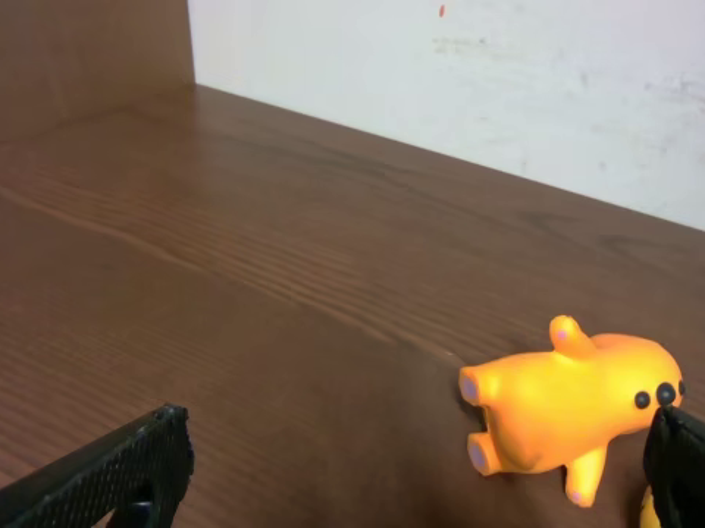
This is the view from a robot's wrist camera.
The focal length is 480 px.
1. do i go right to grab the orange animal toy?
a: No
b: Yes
b
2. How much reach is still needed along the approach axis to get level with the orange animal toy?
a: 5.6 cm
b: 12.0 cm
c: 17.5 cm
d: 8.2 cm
b
